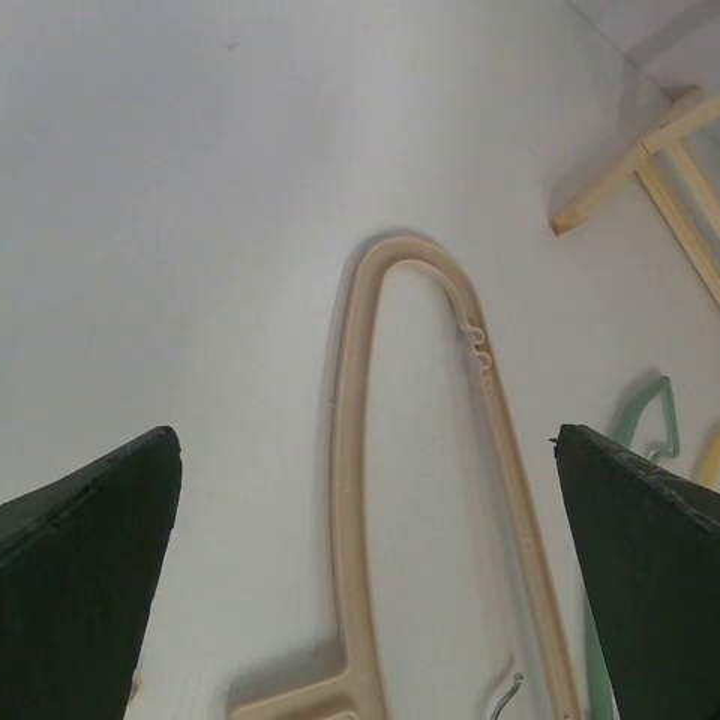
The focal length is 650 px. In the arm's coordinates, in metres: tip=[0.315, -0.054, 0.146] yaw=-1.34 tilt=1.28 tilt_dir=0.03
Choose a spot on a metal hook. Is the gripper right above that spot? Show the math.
Metal hook: at (519, 674)
Spot straight below the gripper: (179, 500)
Error right in the image ≈ 0.185 m
Error up in the image ≈ -0.075 m
Image right, in the arm's axes = (cos(yaw), sin(yaw)) = (cos(-1.34), sin(-1.34)) = (0.229, -0.973)
Image up, in the arm's axes = (-sin(yaw), cos(yaw)) = (0.973, 0.229)
Move = error right × image right + error up × image up = 0.185 × (0.229, -0.973) + (-0.075) × (0.973, 0.229) = (-0.031, -0.197) m
Goal = tip + move = (0.315, -0.054) + (-0.031, -0.197) = (0.284, -0.251) m
Length of the move = √((-0.031)² + (-0.197)²) = 0.199 m
Lined up (within 0.02 m)? 0.199 ≥ 0.02, so no
